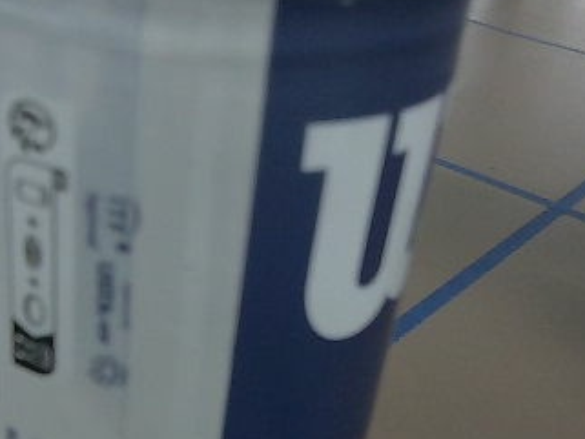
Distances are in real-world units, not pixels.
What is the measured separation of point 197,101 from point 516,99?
0.701m

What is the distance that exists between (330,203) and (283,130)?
0.012 meters

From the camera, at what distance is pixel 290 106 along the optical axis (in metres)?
0.090

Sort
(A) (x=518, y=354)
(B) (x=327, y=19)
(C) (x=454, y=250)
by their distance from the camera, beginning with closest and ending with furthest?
(B) (x=327, y=19)
(A) (x=518, y=354)
(C) (x=454, y=250)

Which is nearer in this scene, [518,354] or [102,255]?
[102,255]

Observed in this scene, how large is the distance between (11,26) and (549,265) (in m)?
0.439

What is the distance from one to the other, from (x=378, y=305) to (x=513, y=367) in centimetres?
29.8

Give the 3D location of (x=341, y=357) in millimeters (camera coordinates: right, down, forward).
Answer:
(7, 19, 113)

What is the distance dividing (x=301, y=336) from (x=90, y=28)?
1.79 inches

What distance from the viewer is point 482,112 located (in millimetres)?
711

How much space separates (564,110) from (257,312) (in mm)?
692

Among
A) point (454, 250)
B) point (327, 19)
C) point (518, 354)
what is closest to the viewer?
point (327, 19)

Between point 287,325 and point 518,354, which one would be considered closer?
point 287,325

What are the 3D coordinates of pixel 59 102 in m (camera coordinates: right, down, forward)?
(-0.025, -0.012, 0.089)

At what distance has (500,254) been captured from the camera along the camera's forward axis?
493 mm

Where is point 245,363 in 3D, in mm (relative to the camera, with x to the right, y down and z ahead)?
(-6, 18, 104)

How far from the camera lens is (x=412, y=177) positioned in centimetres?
10.8

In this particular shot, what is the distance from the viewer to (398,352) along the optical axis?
1.281 feet

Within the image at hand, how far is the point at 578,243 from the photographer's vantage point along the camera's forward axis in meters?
0.519

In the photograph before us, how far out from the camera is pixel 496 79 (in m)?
0.794

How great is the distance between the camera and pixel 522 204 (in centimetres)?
55.7

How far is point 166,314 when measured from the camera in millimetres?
99
